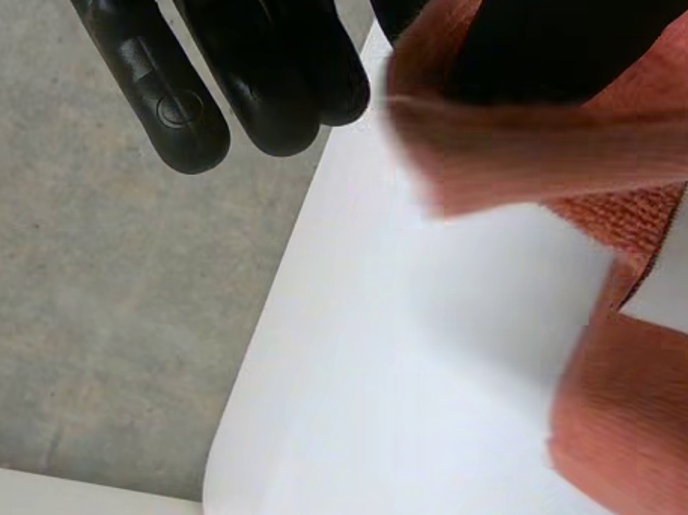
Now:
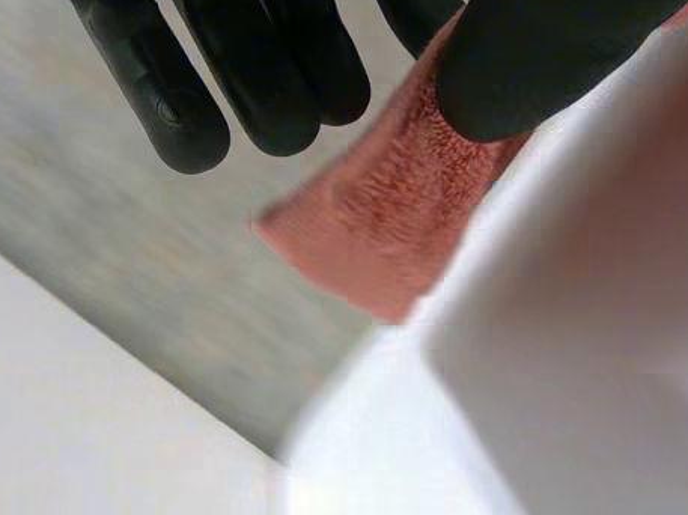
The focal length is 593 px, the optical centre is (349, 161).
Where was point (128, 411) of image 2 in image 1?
out of view
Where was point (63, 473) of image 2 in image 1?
out of view
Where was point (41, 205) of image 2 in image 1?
out of view
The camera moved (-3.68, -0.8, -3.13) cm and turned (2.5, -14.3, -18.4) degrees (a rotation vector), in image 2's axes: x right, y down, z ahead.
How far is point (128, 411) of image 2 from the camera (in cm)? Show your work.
Match in image 1: out of view, so can't triangulate
Depth by eye ≈ 50.5 cm
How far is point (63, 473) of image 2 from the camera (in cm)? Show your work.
Match in image 1: out of view, so can't triangulate
Depth by eye ≈ 40.8 cm
